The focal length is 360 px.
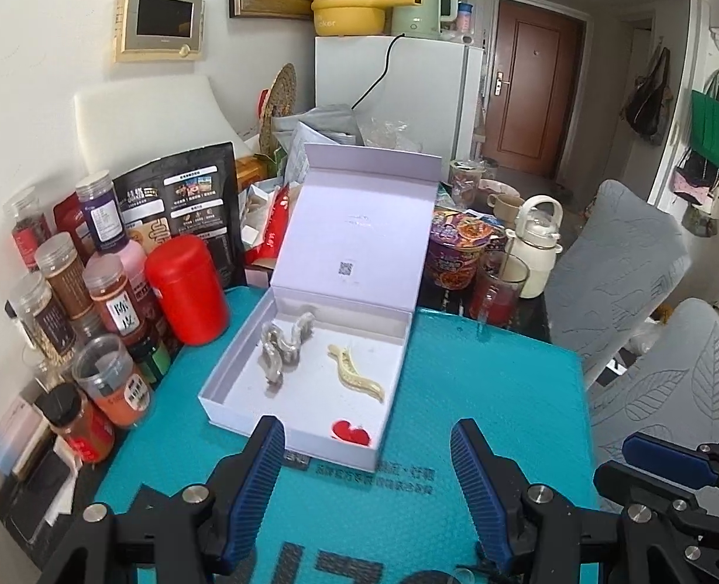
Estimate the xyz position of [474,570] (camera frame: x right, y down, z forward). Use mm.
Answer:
(122, 288, 279)

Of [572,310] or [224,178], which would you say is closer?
[224,178]

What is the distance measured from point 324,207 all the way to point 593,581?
65.8 centimetres

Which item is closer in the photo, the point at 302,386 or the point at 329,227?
the point at 302,386

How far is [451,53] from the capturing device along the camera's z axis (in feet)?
2.832

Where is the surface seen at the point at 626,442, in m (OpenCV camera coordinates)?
(0.141, 0.075, 0.138)

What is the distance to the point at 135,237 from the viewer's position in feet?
1.612

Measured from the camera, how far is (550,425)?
1.373 ft

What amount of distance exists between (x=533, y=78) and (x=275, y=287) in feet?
12.703

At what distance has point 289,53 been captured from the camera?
92.1 centimetres

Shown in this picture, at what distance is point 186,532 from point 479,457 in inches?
3.07

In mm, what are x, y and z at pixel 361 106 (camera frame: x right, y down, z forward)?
(4, -593, 1034)

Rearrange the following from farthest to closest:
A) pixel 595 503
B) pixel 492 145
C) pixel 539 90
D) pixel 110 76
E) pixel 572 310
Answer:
1. pixel 492 145
2. pixel 539 90
3. pixel 572 310
4. pixel 110 76
5. pixel 595 503

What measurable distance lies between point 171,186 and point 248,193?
16.0cm

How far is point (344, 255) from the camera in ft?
1.801

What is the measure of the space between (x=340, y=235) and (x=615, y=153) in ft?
9.224

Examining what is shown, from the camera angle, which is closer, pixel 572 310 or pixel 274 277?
pixel 274 277

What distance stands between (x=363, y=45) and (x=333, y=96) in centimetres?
20.0

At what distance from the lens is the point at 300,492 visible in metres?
0.359

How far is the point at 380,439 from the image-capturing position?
0.376 meters

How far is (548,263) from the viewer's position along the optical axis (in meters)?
0.593

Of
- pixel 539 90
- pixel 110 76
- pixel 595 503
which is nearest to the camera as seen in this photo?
pixel 595 503

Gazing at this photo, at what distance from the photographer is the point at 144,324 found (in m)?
0.447
